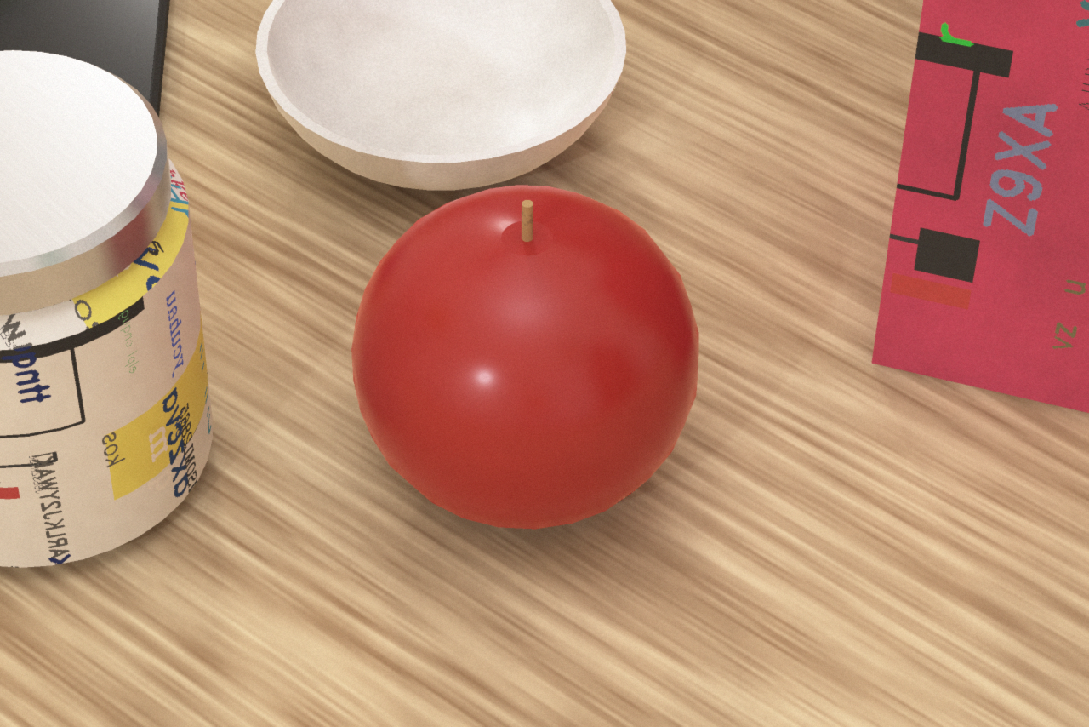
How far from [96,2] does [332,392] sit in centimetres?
16.4

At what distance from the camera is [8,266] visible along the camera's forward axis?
21.44 inches

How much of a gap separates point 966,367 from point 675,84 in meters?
0.136

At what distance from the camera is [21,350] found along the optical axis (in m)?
0.556

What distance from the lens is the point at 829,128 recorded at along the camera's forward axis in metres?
0.728

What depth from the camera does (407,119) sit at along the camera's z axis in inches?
28.41

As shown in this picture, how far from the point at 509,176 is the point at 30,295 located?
17.2cm

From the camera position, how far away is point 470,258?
22.89 inches

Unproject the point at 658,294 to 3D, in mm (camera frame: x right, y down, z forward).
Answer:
(26, -16, 588)

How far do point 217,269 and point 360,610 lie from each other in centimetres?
12.2

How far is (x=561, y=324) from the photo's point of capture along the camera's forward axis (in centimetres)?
57.3

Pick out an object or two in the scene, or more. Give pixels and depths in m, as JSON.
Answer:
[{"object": "bowl", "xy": [441, 83], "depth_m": 0.733}]

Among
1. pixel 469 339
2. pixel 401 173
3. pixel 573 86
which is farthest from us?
pixel 573 86

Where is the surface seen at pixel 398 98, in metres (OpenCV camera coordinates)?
(-0.040, -0.073, 0.728)

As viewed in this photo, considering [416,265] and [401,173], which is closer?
[416,265]

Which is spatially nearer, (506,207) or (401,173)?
(506,207)

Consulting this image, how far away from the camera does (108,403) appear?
0.577 metres

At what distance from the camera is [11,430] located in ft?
1.876
